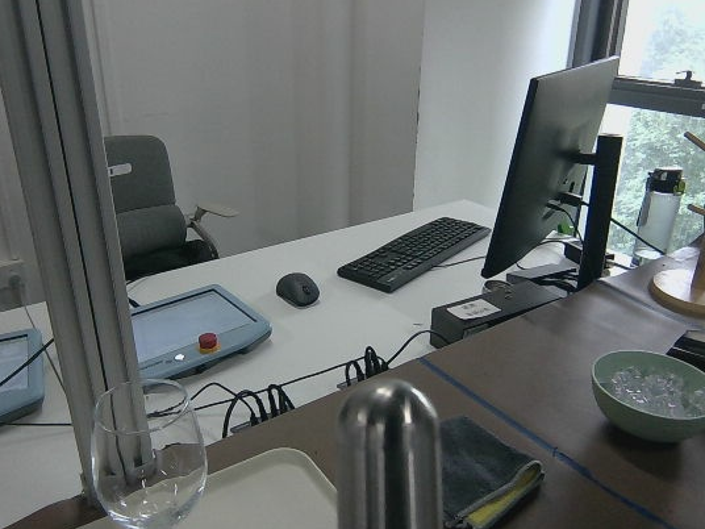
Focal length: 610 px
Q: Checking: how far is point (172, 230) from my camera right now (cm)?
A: Estimated at 215.5cm.
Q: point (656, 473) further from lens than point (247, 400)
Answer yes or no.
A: no
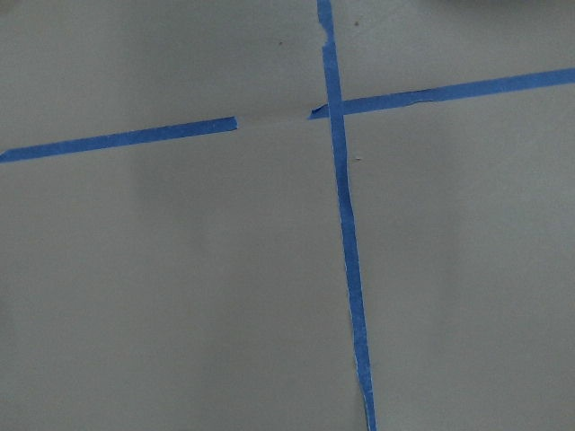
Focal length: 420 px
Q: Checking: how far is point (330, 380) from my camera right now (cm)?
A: Estimated at 30.2cm.
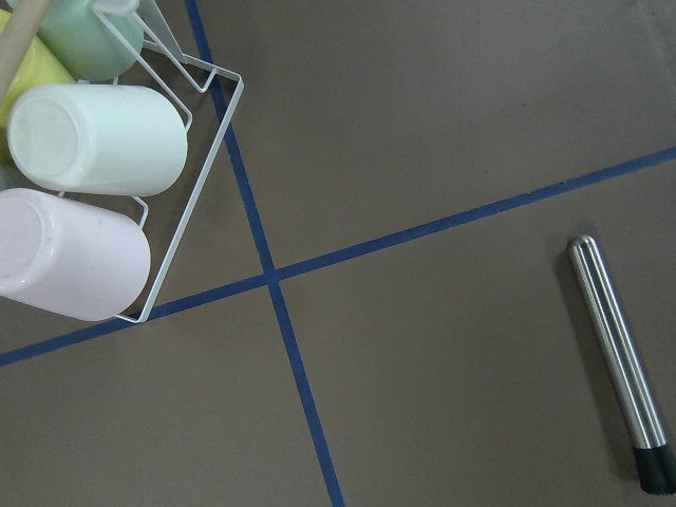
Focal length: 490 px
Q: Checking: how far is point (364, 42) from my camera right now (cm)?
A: Estimated at 44.4cm.
